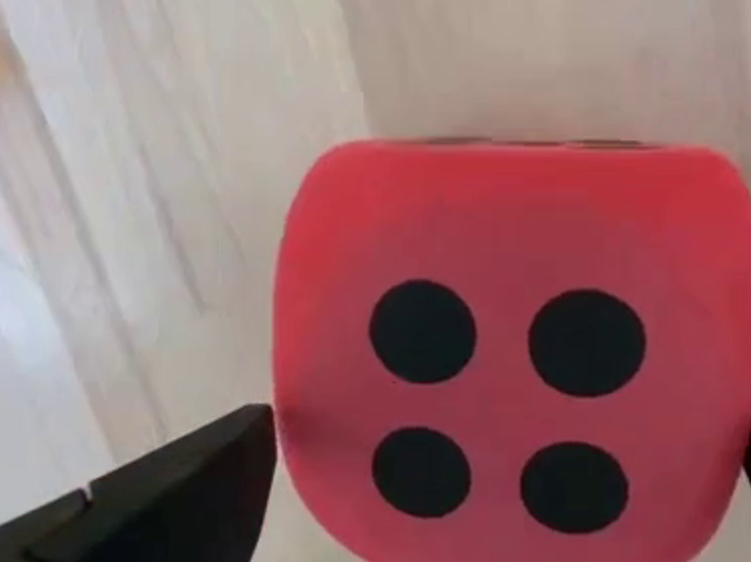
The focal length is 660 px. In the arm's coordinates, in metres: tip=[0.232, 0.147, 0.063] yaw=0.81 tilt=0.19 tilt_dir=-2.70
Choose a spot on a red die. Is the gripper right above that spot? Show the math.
Red die: at (515, 450)
Going straight down, the gripper lands at: (519, 432)
Gap right in the image: about 0.001 m
Gap up in the image: about 0.002 m
Image right, in the arm's axes = (cos(yaw), sin(yaw)) = (cos(0.81), sin(0.81)) = (0.689, 0.724)
Image up, in the arm's axes = (-sin(yaw), cos(yaw)) = (-0.724, 0.689)
Move = gap right * image right + gap up * image up = 0.001 * (0.689, 0.724) + 0.002 * (-0.724, 0.689) = (-0.001, 0.002) m
New position = tip + move = (0.232, 0.147) + (-0.001, 0.002) = (0.231, 0.149) m
Length of the move = sqrt((-0.001)^2 + 0.002^2) = 0.002 m
Lined up (within 0.02 m)? 0.002 < 0.02, so yes
